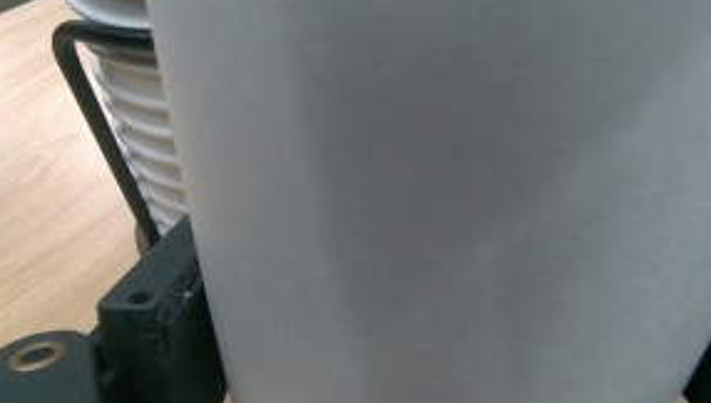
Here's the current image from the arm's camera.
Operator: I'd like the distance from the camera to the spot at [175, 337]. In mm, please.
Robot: 71 millimeters
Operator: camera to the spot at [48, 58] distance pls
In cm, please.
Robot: 41 centimeters
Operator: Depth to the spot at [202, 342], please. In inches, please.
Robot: 3 inches
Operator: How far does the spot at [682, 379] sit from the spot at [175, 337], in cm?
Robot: 6 centimeters
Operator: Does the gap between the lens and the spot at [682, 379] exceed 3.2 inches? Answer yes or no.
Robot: no
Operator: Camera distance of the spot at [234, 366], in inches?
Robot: 3 inches
